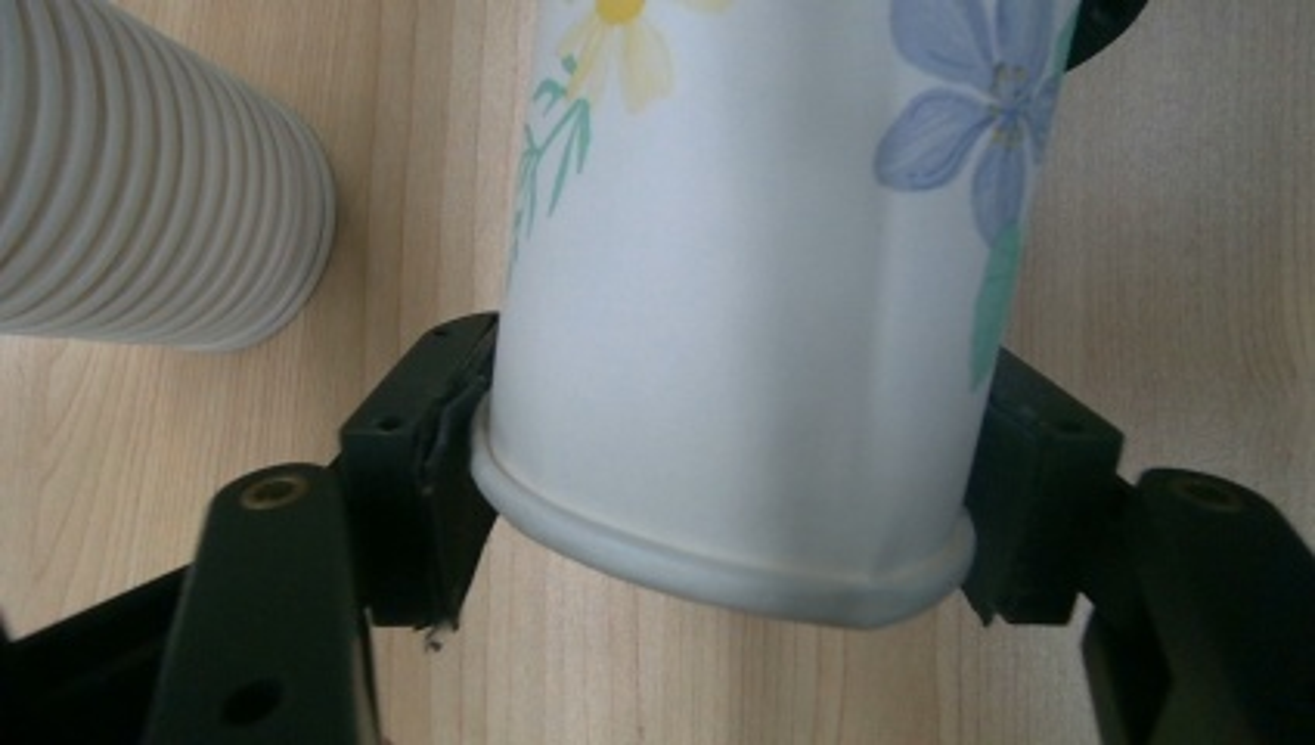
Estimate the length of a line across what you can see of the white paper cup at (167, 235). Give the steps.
Physical span ≈ 6.6 cm
Endpoints: (167, 41), (167, 343)
Span in pixels = 343 − 41 = 302 px
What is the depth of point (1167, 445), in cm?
13.8
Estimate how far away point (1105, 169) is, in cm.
14.3
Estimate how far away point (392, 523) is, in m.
0.074
